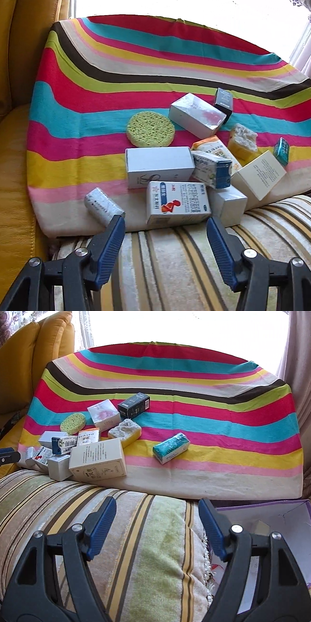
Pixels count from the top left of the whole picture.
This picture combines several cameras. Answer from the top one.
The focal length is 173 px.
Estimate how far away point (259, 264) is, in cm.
6.4
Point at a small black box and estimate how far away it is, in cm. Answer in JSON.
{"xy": [224, 100], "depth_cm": 31.9}
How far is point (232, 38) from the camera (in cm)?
49.9
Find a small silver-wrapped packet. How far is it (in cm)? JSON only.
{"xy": [103, 207], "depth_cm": 17.8}
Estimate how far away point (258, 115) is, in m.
0.396
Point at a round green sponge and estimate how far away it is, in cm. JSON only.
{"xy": [150, 129], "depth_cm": 26.9}
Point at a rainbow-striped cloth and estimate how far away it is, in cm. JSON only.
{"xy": [100, 97], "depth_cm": 31.4}
